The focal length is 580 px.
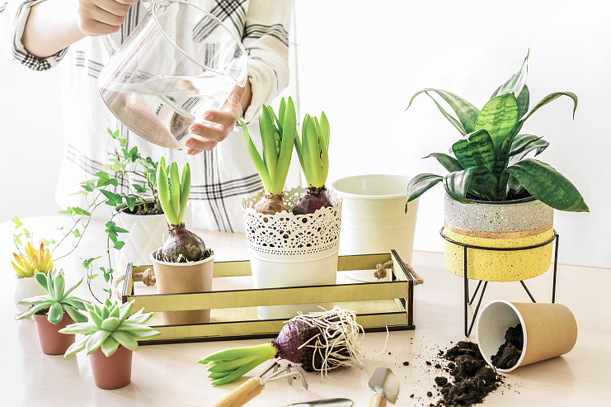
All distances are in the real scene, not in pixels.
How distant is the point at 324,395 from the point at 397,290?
194 millimetres

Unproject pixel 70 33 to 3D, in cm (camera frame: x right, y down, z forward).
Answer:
(-44, -32, 108)

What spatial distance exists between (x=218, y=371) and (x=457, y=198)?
369mm

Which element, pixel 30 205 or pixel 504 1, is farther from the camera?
pixel 30 205

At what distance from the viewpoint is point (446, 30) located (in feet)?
6.27

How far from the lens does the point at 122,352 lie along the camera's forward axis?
0.69 metres

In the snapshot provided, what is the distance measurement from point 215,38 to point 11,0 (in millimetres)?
695

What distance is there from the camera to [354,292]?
81cm

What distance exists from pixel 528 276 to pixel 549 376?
0.45 ft

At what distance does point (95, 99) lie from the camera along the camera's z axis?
4.88ft

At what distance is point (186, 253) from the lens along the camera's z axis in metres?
0.82

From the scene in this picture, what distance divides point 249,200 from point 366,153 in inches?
50.6

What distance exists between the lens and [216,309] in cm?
92

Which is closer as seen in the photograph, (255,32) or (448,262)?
(448,262)

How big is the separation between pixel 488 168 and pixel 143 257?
1.90 feet

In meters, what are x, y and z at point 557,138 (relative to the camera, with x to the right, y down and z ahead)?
(0.81, -0.21, 1.87)

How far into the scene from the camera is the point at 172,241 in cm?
83

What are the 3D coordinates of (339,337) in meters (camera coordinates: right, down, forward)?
(0.04, 0.16, 0.71)

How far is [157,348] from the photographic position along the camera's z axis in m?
0.79

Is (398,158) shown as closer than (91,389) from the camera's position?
No

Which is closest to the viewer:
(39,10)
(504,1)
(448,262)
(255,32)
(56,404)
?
(56,404)

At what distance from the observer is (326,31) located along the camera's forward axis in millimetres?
2099

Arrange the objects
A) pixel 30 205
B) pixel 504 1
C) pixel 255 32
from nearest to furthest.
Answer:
pixel 255 32, pixel 504 1, pixel 30 205
